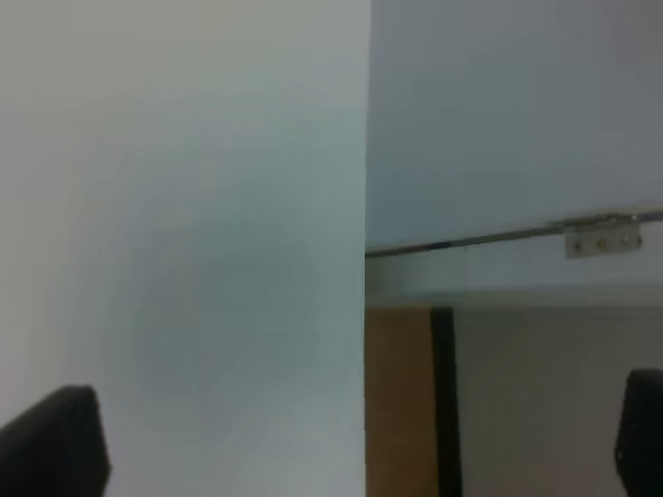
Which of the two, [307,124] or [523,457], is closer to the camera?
[307,124]

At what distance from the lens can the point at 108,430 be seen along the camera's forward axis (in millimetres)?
369

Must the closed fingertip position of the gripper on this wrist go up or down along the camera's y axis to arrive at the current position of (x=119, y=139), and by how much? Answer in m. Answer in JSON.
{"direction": "up", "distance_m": 0.096}

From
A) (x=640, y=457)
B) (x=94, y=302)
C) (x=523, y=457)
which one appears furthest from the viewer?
(x=523, y=457)

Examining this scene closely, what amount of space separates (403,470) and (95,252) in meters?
1.119

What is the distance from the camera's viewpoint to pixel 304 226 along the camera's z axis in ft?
1.461

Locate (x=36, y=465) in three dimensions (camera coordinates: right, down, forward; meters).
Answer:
(-0.045, 0.033, 0.096)

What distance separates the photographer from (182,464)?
0.388 meters

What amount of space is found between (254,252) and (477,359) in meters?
0.866

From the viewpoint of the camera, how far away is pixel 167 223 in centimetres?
39.6

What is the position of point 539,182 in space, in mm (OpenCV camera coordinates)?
(144, -47, 445)

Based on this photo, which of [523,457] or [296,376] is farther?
[523,457]

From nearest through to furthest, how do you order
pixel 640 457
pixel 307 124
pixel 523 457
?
pixel 640 457 → pixel 307 124 → pixel 523 457

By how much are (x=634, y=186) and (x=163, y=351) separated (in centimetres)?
31.0

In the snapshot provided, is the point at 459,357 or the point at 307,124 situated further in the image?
the point at 459,357

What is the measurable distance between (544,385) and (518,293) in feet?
2.262

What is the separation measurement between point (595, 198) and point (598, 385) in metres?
0.660

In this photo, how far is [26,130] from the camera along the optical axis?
0.357 metres

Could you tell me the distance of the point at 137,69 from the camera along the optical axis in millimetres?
391

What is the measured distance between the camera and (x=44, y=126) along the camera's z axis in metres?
0.362

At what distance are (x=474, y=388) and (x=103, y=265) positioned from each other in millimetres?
962

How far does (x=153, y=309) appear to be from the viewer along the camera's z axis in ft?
1.272

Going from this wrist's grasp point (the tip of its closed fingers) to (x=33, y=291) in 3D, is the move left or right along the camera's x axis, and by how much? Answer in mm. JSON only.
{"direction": "left", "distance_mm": 169}

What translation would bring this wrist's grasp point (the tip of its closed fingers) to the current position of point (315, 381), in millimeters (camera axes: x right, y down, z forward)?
(-15, 62, 320)

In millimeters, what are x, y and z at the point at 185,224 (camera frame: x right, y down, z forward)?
(-94, -16, 402)

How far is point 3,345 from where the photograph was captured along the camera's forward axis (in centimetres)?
34.5

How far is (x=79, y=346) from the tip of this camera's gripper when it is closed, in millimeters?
287
